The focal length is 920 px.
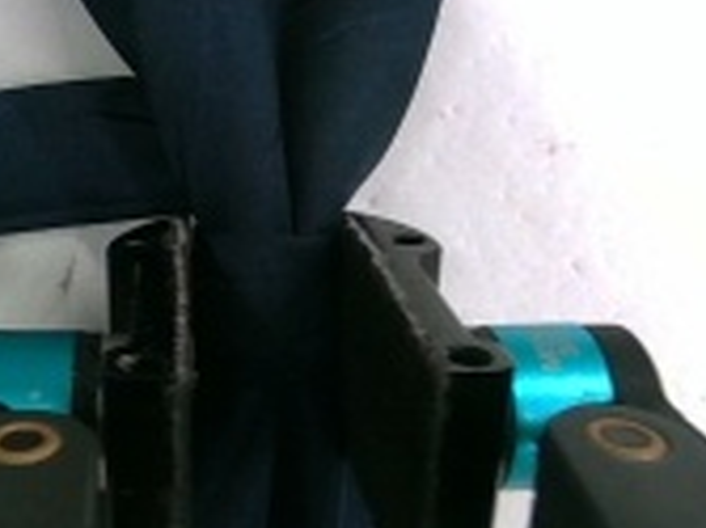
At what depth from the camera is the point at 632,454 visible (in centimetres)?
7.2

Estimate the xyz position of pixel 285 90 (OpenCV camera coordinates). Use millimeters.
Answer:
(-7, -18, 95)

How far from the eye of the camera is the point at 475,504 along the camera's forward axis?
0.077 metres

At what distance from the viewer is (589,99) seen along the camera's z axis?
12.6cm

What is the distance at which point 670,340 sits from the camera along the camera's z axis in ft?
0.430

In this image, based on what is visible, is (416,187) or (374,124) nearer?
(374,124)

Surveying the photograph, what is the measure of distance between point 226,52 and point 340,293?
0.027 m

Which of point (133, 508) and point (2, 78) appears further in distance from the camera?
point (2, 78)

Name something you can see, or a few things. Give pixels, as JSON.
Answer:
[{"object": "navy bow tie", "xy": [289, 10]}]

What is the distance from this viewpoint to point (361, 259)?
89 mm

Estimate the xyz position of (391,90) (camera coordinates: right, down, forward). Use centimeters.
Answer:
(0.3, -1.8, 9.8)

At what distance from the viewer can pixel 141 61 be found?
8.9 cm

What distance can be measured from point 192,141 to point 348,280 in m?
0.021

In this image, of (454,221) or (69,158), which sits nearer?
(69,158)

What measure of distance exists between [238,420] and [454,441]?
28 mm

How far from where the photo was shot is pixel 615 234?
0.128m

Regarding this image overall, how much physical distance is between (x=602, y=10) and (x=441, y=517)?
2.99 inches

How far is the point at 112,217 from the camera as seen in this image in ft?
0.325
